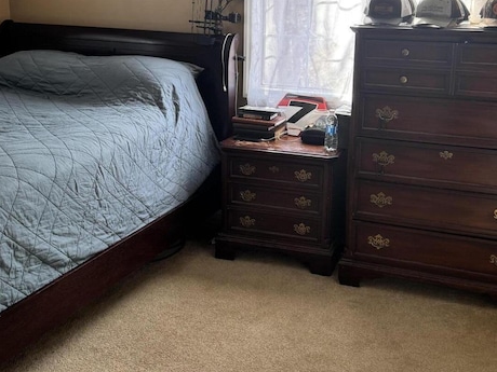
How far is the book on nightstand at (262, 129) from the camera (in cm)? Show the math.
Edges: (232, 129), (285, 127)
Physical size ≈ 27.5 cm
Apparent size = √((285 − 232)² + (129 − 127)²) = 53 px
Focal length ≈ 640 px
Distance from the camera = focal length × physical size / apparent size = 640 × 27.5 / 53 = 332.1 cm
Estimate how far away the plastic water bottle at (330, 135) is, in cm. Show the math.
Edges: (332, 112), (330, 153)
Physical size ≈ 20.2 cm
Apparent size = √((332 − 330)² + (153 − 112)²) = 41 px
Distance from the camera = focal length × physical size / apparent size = 640 × 20.2 / 41 = 315.3 cm
